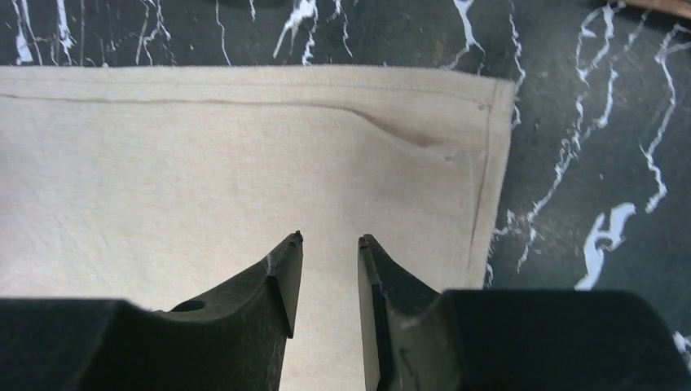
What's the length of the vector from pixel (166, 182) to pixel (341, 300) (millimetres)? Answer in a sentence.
The distance of pixel (166, 182) from pixel (341, 300) is about 147 mm.

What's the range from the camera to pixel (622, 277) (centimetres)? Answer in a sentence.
In camera coordinates, pixel (622, 277) has a depth of 16.6 cm.

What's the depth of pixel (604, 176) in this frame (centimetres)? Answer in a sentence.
The z-distance from the camera to pixel (604, 176) is 15.5 cm.

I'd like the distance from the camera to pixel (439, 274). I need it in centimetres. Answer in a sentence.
From where the picture was taken, pixel (439, 274) is about 19.8 cm away.

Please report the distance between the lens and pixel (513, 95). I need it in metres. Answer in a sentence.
From where the picture was taken, pixel (513, 95) is about 0.157 m away.

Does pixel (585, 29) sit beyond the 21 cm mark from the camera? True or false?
False

